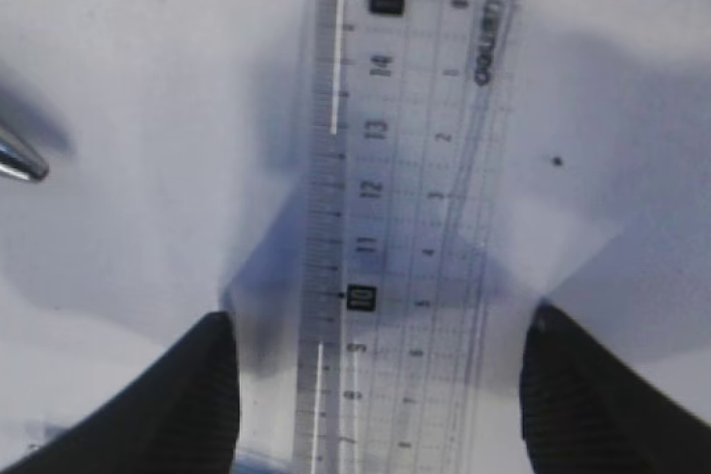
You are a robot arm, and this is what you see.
Input: Identify whether the end effector should move up or down in the wrist image to point at the ruler @ [413, 31].
Output: Up from the camera's view.
Input: depth of the ruler @ [413, 31]
(in millimetres)
Output: 96 mm, roughly.
